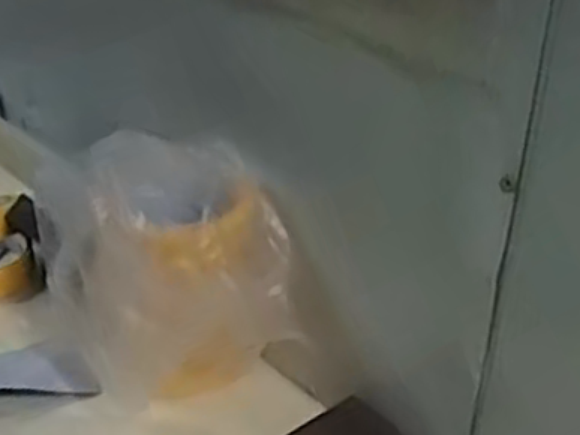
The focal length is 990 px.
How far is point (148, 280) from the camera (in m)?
0.616
